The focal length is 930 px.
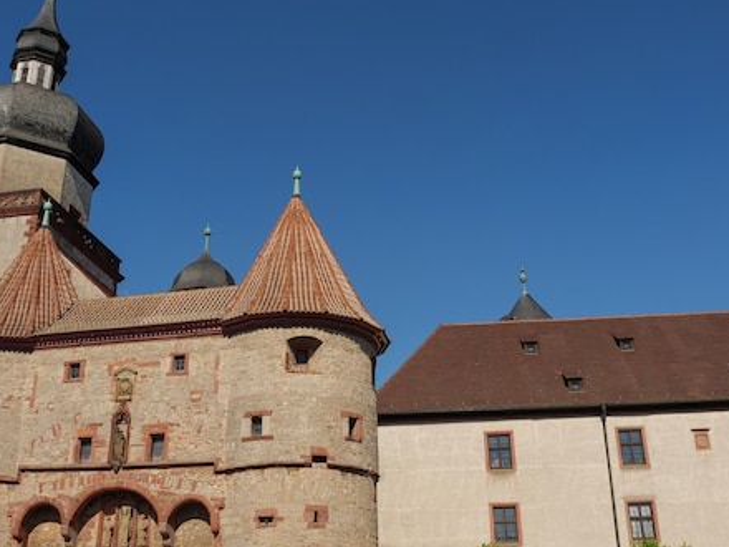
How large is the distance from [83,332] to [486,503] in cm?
1352

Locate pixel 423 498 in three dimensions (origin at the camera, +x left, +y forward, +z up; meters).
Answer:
(-1.87, 29.98, -7.16)

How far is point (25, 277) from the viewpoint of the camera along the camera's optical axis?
28329 millimetres

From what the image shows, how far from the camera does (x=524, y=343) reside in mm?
34217

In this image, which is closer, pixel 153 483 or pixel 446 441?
pixel 153 483

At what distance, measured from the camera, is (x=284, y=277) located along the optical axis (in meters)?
25.6

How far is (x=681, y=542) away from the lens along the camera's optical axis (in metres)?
29.0

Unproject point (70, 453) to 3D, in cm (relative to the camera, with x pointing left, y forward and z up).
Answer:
(791, 2487, -483)

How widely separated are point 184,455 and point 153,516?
1.76 metres

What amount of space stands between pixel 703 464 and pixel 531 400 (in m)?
5.63

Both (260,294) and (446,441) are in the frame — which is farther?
(446,441)

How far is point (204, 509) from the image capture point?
78.0 ft

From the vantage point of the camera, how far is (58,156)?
3469cm

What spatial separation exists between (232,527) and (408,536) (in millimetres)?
8323

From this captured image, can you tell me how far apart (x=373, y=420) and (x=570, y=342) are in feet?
39.3

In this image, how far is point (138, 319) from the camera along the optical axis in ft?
86.5

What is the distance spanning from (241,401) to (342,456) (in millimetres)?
2991

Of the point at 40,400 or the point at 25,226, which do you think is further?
the point at 25,226

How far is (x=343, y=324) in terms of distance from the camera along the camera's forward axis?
977 inches

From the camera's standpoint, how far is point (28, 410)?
1010 inches

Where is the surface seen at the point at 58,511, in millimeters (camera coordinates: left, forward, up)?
(8042, 24356, -6252)
